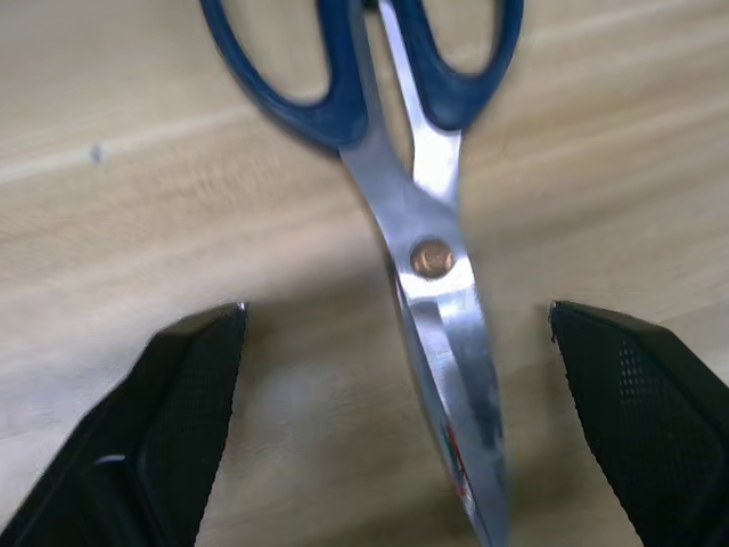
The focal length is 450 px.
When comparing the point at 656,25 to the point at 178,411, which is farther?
the point at 656,25

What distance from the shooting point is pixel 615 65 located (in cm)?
12.2

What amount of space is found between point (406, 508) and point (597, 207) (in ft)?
0.291

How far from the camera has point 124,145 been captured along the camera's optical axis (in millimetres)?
108

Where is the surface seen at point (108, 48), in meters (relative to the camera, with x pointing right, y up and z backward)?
(-0.064, 0.057, -0.110)

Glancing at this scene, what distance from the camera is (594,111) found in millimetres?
120

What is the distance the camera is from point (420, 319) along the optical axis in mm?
103

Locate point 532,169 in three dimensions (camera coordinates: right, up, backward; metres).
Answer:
(0.043, 0.027, -0.116)

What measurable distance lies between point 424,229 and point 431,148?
0.021m

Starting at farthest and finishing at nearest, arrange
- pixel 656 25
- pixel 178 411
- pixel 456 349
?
pixel 656 25
pixel 456 349
pixel 178 411

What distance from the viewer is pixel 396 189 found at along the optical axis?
0.108m

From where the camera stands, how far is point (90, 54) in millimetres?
110

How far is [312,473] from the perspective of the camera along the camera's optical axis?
4.02 inches

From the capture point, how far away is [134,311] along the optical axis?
0.104 m

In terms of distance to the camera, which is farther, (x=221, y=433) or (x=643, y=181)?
(x=643, y=181)

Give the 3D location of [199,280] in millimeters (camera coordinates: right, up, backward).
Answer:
(-39, -1, -106)

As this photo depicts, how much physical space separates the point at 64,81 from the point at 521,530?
15.2 cm

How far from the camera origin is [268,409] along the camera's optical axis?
103 mm

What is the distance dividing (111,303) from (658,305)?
13.5cm

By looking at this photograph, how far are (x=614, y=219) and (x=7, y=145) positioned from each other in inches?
6.00

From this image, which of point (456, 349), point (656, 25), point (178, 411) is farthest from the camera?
point (656, 25)

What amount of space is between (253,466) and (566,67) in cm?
12.9
